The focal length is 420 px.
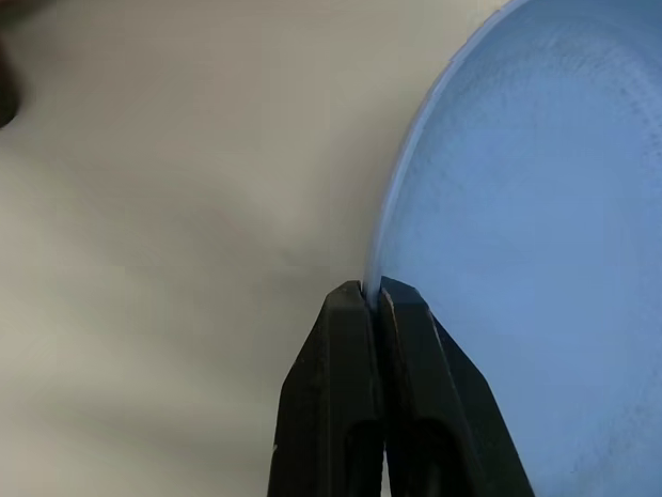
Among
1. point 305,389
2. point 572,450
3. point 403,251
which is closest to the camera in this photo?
point 305,389

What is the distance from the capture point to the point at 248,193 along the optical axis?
143 millimetres

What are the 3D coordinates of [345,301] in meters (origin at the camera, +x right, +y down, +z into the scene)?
(0.003, 0.010, 0.078)

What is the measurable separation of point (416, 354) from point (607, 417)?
0.435ft

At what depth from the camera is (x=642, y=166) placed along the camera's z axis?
15.7 centimetres

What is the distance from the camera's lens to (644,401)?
0.16m

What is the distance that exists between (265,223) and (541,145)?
3.69 inches

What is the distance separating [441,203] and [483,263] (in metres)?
0.02

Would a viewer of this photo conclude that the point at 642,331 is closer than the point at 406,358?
No

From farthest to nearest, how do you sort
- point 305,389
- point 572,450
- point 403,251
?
point 572,450 > point 403,251 > point 305,389

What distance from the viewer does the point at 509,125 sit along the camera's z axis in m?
0.13

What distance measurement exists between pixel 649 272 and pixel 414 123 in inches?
5.19

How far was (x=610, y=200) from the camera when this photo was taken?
0.499ft

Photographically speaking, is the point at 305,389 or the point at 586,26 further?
the point at 586,26

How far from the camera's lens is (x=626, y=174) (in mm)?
155

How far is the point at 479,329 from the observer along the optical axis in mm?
125

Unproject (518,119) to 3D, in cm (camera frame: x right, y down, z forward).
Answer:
(5.8, -4.0, 13.0)

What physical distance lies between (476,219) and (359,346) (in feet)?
0.23

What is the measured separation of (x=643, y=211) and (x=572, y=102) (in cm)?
5.5

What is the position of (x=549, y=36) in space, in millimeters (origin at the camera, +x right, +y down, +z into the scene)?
(66, -64, 126)

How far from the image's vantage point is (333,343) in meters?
0.07

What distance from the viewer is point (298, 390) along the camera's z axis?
0.07 metres

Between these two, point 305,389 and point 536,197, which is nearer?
point 305,389
